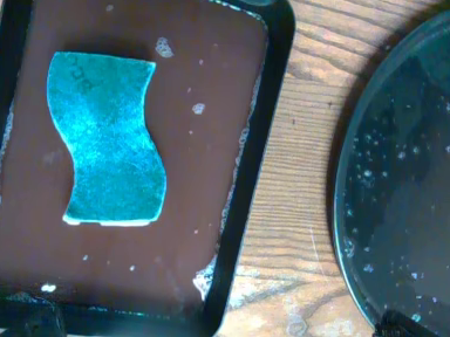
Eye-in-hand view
**If the robot grabbed at the view's centre and missed the wavy teal sponge, on which side of the wavy teal sponge did that attempt land, right or left?**
right

**Suppose someone nudged the wavy teal sponge farther from the gripper. In the camera's view, would it shift right or left?**
left

